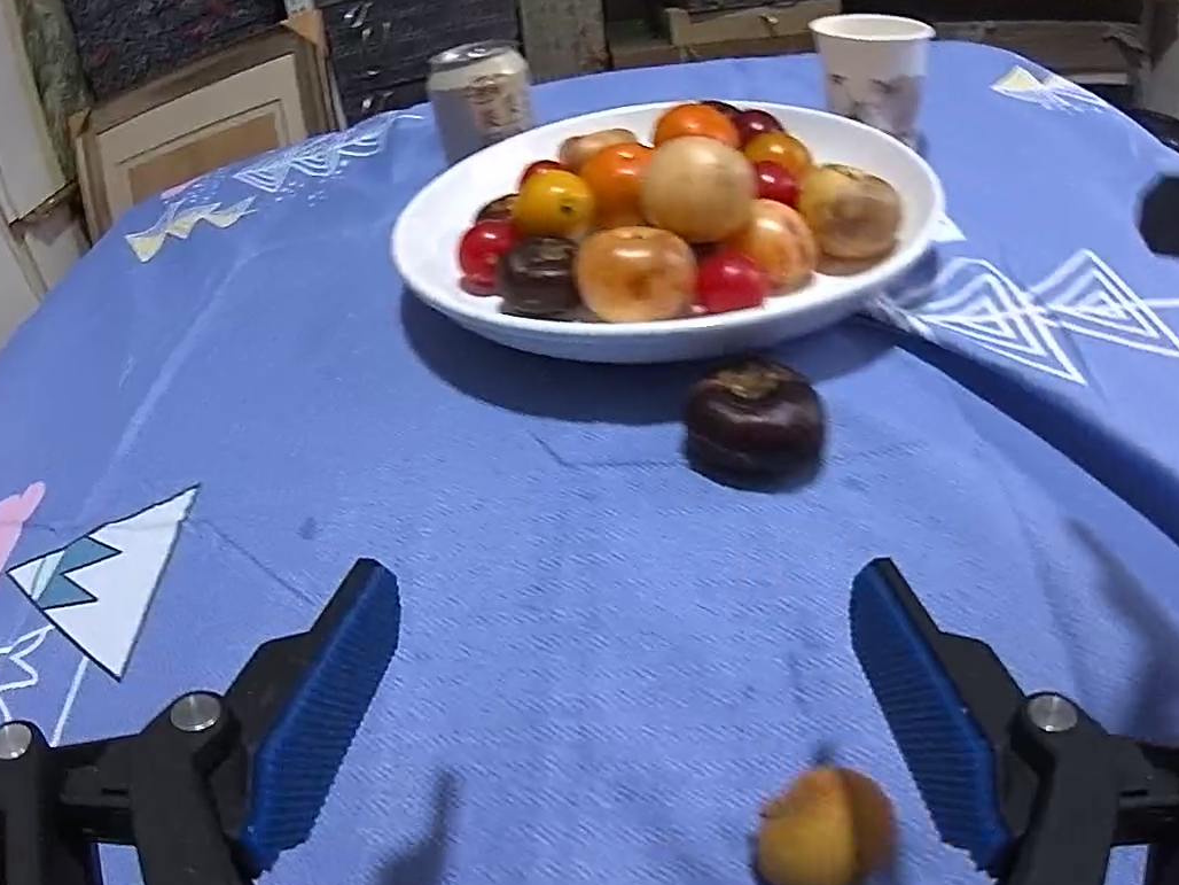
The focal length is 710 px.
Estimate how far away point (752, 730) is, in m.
0.152
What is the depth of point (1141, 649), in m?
0.141
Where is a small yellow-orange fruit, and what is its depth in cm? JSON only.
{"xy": [824, 833], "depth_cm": 11.0}
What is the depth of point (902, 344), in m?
0.256
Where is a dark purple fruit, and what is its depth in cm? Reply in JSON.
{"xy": [755, 422], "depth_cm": 20.6}
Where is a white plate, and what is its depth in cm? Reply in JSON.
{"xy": [451, 208], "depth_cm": 35.5}
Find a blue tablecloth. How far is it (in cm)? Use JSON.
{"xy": [577, 529], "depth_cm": 20.8}
